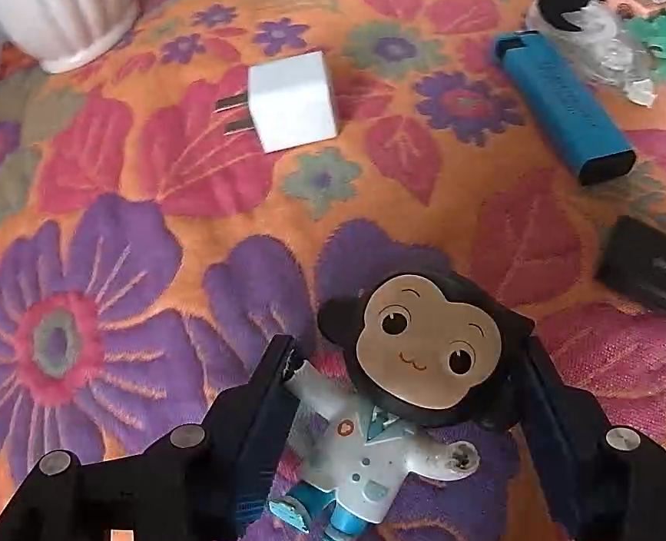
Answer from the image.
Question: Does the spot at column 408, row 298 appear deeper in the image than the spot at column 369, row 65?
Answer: No.

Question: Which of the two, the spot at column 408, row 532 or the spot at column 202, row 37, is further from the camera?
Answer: The spot at column 202, row 37.

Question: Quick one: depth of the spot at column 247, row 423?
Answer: About 0.087 m.

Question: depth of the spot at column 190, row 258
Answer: About 0.153 m.

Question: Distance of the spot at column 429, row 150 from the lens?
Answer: About 0.165 m.

